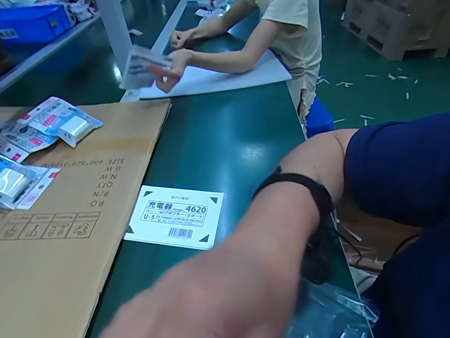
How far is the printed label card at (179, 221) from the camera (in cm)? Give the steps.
Edge pixels: (132, 212), (218, 222)
Physical size ~ 13.9 cm
Apparent size = sqrt((218 - 132)**2 + (222 - 212)**2) = 87 px
Focal length ~ 260 px
Depth = focal length * physical size / apparent size = 260 * 13.9 / 87 = 41.5 cm
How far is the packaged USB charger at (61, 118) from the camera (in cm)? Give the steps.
Edge pixels: (18, 120), (103, 124)
Physical size ~ 18.4 cm
Apparent size = sqrt((103 - 18)**2 + (124 - 120)**2) = 85 px
Depth = focal length * physical size / apparent size = 260 * 18.4 / 85 = 56.3 cm
